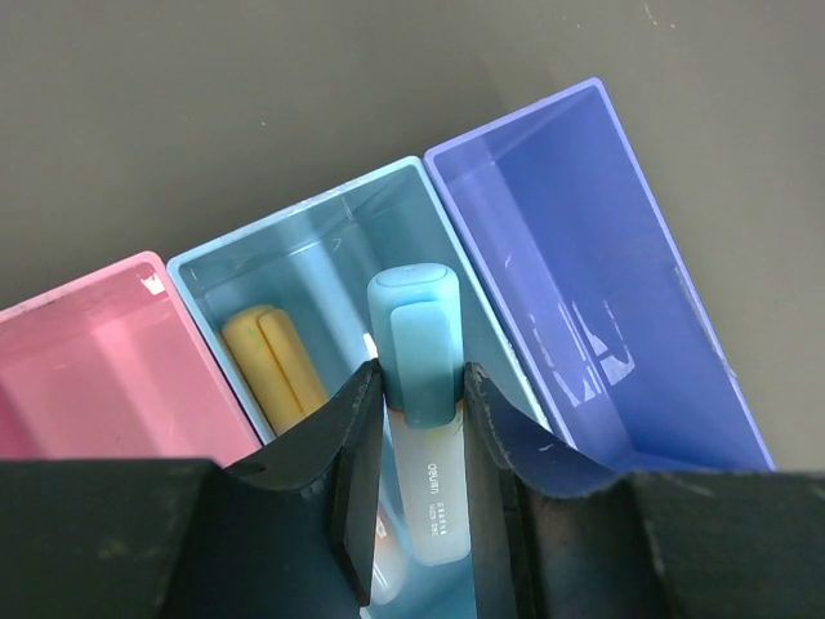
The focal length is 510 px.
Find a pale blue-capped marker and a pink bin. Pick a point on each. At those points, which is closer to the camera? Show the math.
Pale blue-capped marker: pixel (415, 310), depth ≈ 12.4 cm
Pink bin: pixel (77, 374), depth ≈ 17.2 cm
Comparison: 12.4 < 17.2
Answer: pale blue-capped marker
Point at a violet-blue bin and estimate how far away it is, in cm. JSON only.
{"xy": [579, 298], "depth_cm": 22.8}
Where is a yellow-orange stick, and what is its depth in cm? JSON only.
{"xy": [273, 369], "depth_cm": 17.5}
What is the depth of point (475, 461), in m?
0.10
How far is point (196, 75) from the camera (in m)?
0.19
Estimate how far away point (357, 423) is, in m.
0.10
